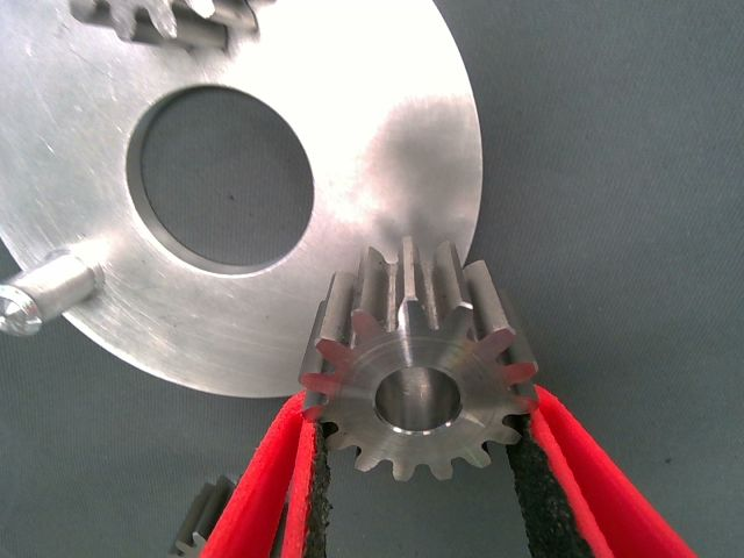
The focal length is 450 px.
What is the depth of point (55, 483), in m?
0.176
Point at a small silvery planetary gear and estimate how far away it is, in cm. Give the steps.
Pixel: (443, 394)
Endpoints: (309, 418), (506, 317)
Size in pixels = √((506 - 309)² + (418 - 317)²) = 221 px
True size ≈ 3.8 cm
Distance = focal length · true size / size in pixels = 450 · 3.8 / 221 = 7.7 cm
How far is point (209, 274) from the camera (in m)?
0.130
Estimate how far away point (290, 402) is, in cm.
8.5
